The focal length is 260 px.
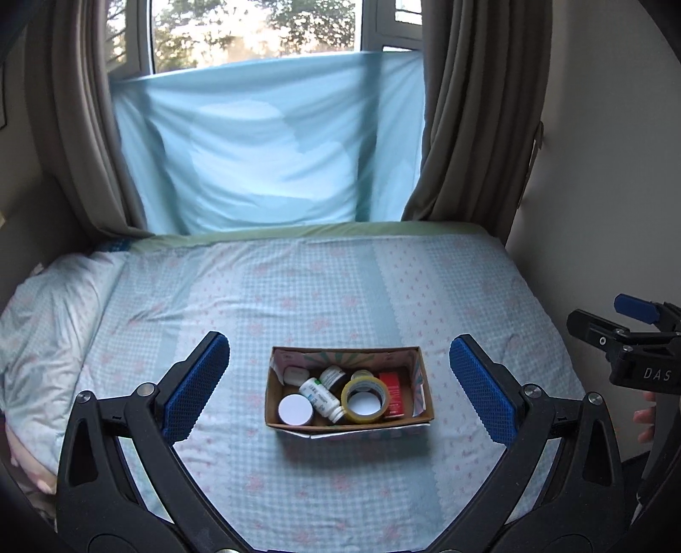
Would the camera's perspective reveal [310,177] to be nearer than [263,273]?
No

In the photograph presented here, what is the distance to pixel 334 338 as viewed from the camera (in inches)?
25.29

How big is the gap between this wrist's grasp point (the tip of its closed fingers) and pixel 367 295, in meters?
0.621

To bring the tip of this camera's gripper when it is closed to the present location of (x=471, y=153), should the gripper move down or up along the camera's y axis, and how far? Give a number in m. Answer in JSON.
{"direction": "up", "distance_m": 0.432}

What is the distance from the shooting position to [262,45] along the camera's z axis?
70.3 centimetres

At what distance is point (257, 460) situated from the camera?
1.356 ft

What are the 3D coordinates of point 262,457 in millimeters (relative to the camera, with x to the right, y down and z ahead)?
(-164, 414, 419)

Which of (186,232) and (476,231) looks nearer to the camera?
(476,231)

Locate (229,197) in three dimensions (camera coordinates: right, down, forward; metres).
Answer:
(-0.510, -0.289, 1.108)

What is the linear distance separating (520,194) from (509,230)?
193mm

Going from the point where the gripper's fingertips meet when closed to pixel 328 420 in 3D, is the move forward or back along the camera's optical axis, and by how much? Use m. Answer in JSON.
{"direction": "forward", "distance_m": 0.359}

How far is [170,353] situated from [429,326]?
714 mm

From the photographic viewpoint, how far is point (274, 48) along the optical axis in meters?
0.719

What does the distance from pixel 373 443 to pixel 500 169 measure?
105.7 cm

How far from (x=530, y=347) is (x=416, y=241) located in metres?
0.537

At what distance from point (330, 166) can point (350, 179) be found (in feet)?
0.362

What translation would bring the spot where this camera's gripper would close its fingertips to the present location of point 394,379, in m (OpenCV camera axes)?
(0.118, 0.226, 0.397)

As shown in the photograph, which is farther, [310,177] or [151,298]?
[310,177]

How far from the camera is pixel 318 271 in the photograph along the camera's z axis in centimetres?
80.7

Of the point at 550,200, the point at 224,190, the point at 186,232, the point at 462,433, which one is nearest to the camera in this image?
the point at 462,433

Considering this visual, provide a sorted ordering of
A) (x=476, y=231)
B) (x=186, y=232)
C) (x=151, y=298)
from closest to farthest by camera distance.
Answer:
(x=151, y=298) → (x=476, y=231) → (x=186, y=232)

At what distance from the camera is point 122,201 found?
826mm

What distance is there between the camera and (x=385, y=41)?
2.340ft

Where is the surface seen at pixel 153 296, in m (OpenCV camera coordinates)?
(-0.622, 0.120, 0.704)

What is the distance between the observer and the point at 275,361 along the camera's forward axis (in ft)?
1.671

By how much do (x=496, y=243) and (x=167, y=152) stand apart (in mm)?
1449

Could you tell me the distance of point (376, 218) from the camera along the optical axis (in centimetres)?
126.7
